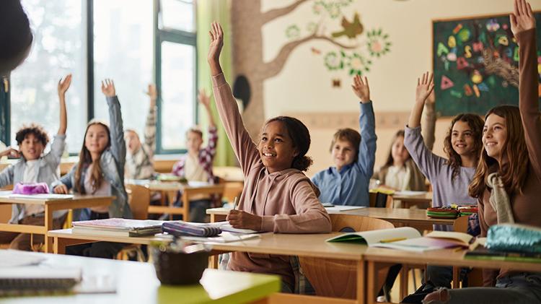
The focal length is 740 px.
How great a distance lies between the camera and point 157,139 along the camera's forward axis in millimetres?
7988

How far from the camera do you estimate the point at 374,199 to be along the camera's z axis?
14.2 ft

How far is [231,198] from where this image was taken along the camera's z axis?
22.4 feet

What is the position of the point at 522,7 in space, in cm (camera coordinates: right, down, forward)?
(81, -46, 239)

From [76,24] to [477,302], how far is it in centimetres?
545

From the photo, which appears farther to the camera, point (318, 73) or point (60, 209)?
point (318, 73)

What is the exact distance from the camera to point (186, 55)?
8.36 metres

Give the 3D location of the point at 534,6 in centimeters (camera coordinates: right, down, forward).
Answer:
(244, -134, 689)

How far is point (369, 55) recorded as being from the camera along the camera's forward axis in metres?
7.69

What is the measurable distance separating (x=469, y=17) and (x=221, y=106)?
4.79 meters

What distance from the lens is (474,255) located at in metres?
1.94

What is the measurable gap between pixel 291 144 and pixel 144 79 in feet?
16.8

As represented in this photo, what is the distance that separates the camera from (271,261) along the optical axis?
2.69 metres

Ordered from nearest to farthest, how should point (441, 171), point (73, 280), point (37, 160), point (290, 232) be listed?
point (73, 280), point (290, 232), point (441, 171), point (37, 160)

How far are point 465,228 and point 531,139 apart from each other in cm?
69

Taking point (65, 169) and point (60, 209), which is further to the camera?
point (65, 169)

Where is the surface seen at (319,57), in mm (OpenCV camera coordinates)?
(530, -1015, 7984)

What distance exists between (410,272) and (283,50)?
10.8 feet

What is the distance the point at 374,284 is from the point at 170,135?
20.8 feet

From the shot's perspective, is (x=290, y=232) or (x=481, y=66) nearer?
(x=290, y=232)

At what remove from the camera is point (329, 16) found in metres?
7.92

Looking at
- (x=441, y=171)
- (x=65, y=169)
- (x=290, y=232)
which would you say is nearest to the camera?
(x=290, y=232)

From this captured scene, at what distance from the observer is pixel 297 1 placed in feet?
26.7
